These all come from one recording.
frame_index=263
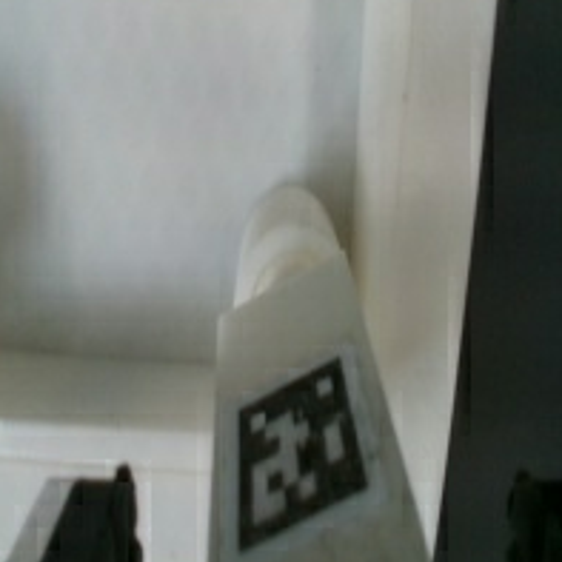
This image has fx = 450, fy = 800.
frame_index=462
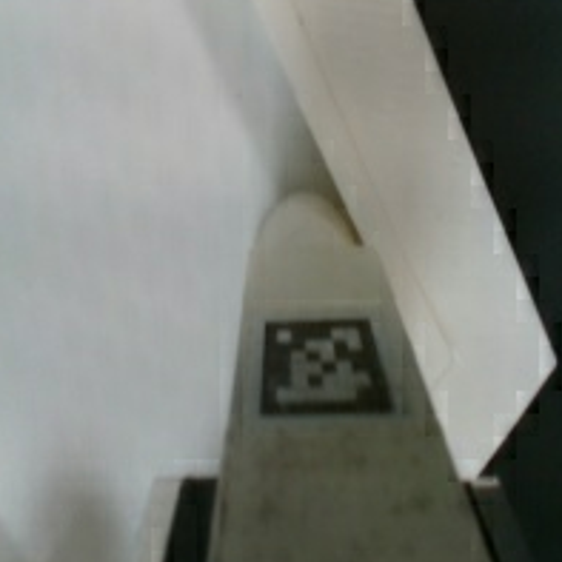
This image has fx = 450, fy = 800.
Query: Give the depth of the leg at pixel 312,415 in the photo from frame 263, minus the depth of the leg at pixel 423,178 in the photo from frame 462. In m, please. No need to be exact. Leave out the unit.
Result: -0.03
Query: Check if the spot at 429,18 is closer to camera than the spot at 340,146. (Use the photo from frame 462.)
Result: no
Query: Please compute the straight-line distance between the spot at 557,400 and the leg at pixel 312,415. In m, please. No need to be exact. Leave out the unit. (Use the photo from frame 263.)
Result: 0.12
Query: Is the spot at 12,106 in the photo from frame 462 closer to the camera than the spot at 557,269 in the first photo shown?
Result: yes
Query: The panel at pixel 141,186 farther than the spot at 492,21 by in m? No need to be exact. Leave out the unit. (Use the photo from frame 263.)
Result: 0.03
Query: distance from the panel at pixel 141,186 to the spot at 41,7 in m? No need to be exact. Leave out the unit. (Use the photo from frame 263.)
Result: 0.04
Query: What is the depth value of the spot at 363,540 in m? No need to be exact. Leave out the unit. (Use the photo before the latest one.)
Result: 0.06
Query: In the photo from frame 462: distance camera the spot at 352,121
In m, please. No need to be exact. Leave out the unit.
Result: 0.10
